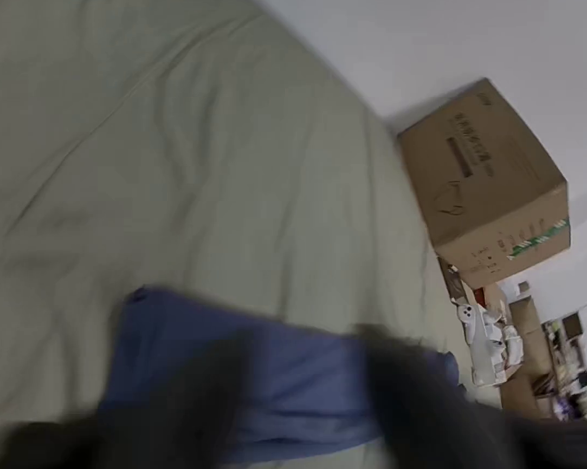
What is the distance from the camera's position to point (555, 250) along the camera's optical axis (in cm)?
98.5

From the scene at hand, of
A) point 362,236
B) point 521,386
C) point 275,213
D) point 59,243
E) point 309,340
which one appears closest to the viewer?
point 59,243

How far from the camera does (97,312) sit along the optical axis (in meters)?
0.197

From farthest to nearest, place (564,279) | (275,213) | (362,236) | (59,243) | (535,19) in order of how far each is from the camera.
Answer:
(564,279)
(535,19)
(362,236)
(275,213)
(59,243)

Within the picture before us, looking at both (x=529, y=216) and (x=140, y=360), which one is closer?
(x=140, y=360)

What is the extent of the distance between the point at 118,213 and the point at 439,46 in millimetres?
1193

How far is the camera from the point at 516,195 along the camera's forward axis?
793 millimetres

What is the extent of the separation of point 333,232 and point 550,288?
3079 mm

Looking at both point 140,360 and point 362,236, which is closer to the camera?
point 140,360

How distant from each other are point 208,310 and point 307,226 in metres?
0.227

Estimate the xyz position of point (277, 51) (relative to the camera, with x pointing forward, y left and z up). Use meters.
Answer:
(0.679, 0.043, 0.455)

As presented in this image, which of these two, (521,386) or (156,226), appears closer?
(156,226)

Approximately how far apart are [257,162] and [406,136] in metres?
1.036

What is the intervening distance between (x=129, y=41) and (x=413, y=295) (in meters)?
0.715

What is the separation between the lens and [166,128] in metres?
0.323

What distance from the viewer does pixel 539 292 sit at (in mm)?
2352

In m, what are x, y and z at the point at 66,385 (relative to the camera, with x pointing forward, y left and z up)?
(0.157, 0.152, -0.106)

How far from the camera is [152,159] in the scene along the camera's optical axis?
293 mm

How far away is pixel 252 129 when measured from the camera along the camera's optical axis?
0.453 meters

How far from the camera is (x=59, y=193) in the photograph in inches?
8.10

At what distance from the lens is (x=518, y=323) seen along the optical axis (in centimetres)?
148.8

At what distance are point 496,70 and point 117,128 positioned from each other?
1.365 meters

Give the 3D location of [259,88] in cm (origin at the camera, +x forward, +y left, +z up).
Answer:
(52.4, 6.5, 26.8)
